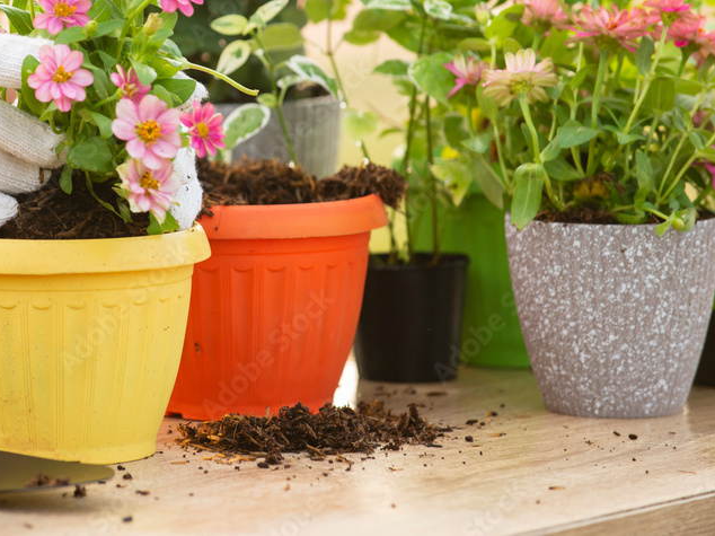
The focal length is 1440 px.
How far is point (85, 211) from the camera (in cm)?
75.7
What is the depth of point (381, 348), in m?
0.97
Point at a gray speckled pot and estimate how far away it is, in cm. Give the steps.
Position in the image: (612, 313)
Opposite edges: (504, 229), (696, 365)
Size in pixels = sqrt((696 - 504)^2 + (365 - 229)^2) = 235 px
True size: about 13.8 cm
Depth = focal length * true size / size in pixels = 1440 * 13.8 / 235 = 84.6 cm
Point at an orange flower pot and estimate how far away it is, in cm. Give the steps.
Position in the image: (274, 306)
Opposite edges: (202, 419), (340, 202)
Size in pixels = sqrt((340 - 202)^2 + (419 - 202)^2) = 257 px
True size: about 15.1 cm
Depth = focal length * true size / size in pixels = 1440 * 15.1 / 257 = 84.6 cm
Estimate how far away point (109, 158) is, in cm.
72.5
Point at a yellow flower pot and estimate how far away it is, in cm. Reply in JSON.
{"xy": [59, 335], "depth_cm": 73.0}
